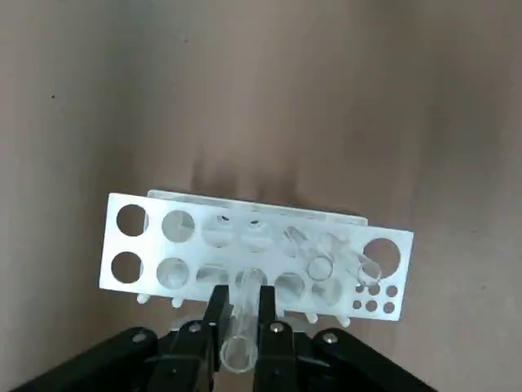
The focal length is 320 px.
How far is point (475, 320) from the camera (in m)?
0.345
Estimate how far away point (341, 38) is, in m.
0.318
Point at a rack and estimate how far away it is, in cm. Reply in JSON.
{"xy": [174, 225], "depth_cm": 22.8}
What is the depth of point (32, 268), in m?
0.317
